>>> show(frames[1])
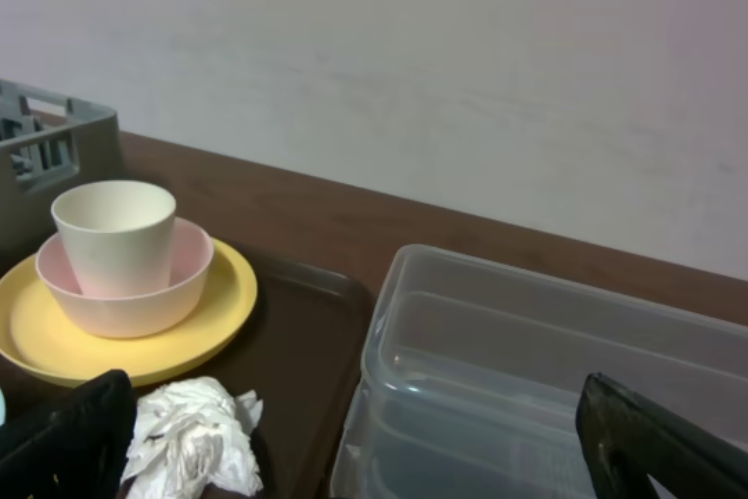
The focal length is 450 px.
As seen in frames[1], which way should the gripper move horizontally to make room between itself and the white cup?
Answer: Right
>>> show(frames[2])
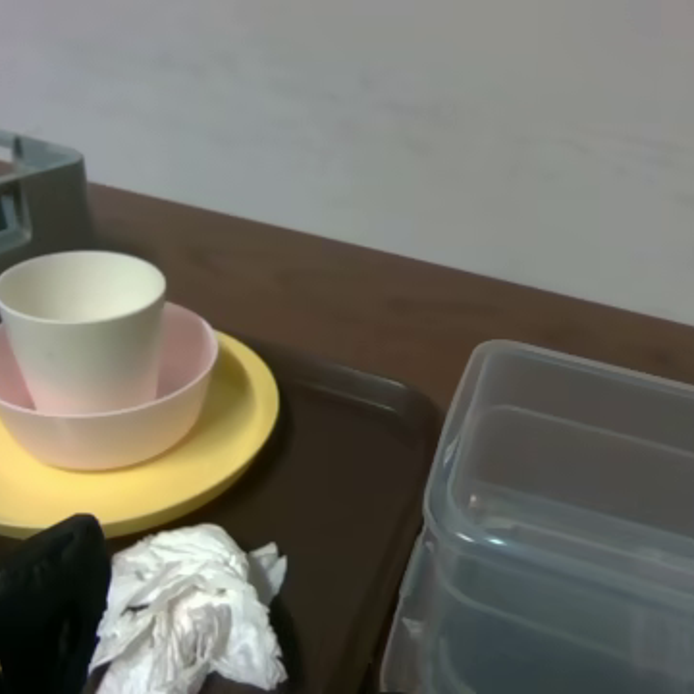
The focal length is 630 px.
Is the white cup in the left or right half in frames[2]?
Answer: Left
